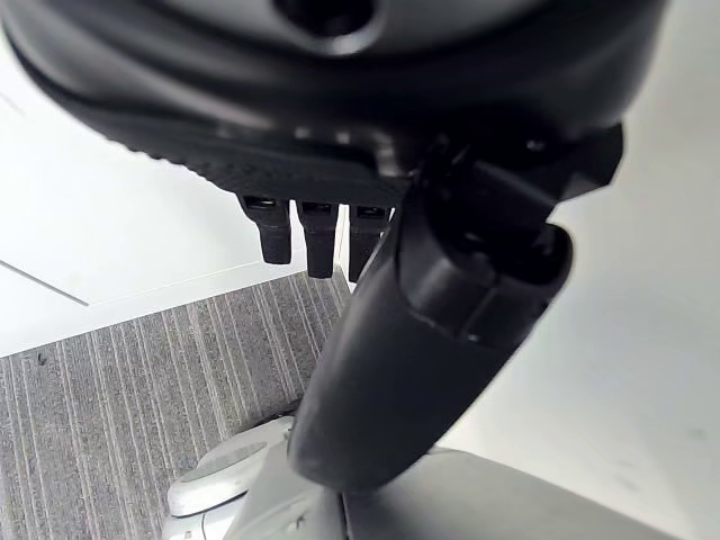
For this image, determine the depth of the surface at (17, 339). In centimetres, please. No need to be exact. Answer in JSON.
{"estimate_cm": 53}
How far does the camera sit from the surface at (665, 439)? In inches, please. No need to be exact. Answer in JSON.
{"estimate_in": 5}
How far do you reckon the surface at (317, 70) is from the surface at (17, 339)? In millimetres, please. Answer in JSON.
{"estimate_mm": 740}
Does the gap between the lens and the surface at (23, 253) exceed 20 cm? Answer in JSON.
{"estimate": true}
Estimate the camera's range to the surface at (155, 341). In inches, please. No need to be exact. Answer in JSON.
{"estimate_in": 24}
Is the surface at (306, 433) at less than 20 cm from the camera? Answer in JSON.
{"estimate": true}
